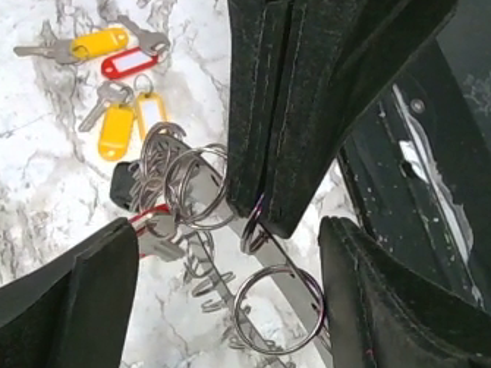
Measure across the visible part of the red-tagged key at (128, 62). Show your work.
Real size ≈ 4.1 cm
Endpoints: (103, 71), (150, 55)
Size in the image = √((150 − 103)² + (71 − 55)²) = 50 px
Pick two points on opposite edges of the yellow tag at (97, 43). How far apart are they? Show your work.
Real size ≈ 4.8 cm
Endpoints: (71, 51), (128, 35)
Size in the image = √((128 − 71)² + (51 − 35)²) = 59 px
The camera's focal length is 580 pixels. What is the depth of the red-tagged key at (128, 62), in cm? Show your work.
Depth = focal length × real size / size in the image = 580 × 4.1 / 50 = 47.6 cm
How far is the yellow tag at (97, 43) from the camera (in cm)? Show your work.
Depth = focal length × real size / size in the image = 580 × 4.8 / 59 = 47.2 cm
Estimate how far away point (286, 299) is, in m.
0.406
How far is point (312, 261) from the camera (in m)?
0.424
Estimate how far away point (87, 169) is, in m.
0.430
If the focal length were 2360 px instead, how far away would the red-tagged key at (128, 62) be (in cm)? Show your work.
Depth = focal length × real size / size in the image = 2360 × 4.1 / 50 = 193.5 cm
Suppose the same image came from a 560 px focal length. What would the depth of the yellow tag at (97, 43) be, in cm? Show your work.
Depth = focal length × real size / size in the image = 560 × 4.8 / 59 = 45.6 cm
